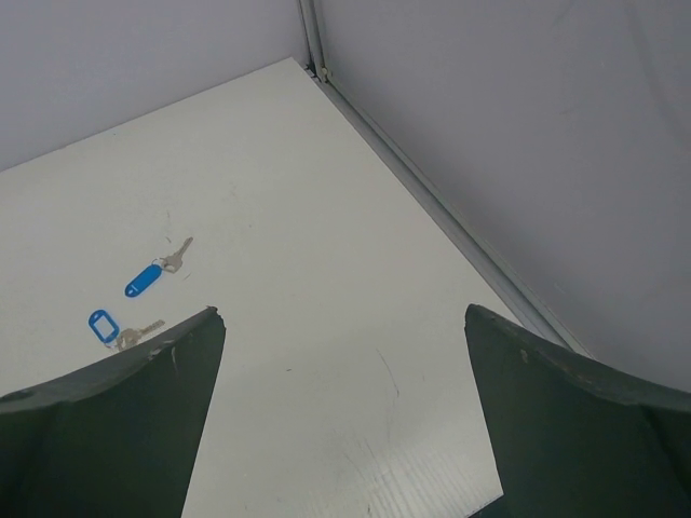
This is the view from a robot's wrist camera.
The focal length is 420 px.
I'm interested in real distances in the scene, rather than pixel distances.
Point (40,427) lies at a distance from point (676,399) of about 10 centimetres.
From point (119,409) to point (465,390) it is 34 centimetres.
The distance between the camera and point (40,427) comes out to 6 centimetres.
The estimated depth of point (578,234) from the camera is 37 centimetres.
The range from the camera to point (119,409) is 8 centimetres.
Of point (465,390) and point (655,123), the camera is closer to point (655,123).
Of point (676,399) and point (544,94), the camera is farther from point (544,94).
